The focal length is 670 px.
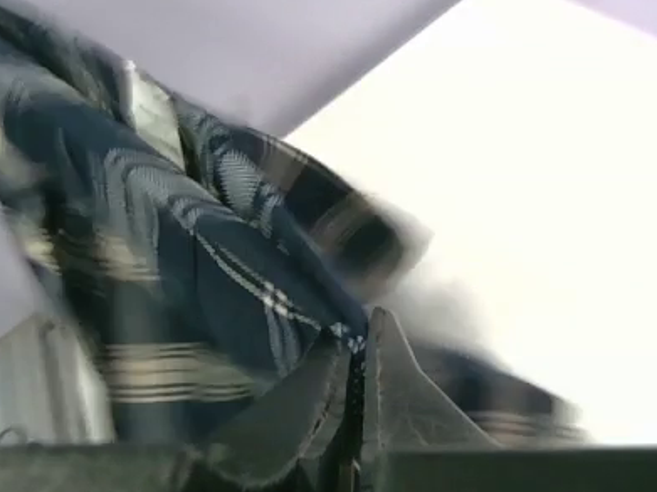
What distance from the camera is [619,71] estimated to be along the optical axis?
2.071ft

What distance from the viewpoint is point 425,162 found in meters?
0.685

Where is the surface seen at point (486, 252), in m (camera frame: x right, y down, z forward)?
(0.144, 0.006, 0.596)

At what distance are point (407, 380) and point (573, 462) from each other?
0.067m

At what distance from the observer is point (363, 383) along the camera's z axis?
10.0cm

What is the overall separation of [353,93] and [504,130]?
0.210 metres

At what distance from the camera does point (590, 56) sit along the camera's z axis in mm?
657

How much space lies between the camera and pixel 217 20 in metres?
0.761

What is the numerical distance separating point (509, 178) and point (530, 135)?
54 millimetres

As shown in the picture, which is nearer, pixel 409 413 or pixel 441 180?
pixel 409 413

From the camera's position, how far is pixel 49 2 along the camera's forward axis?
2.223 feet

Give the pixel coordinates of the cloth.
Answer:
(170,254)

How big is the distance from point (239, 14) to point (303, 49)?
0.097 metres

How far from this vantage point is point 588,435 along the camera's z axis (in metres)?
0.475

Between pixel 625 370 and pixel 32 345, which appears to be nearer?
pixel 625 370

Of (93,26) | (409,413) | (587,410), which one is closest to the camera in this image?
(409,413)

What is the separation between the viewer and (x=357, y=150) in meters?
0.739

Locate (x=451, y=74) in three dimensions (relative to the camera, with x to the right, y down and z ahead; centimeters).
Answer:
(13.8, -19.2, 73.5)
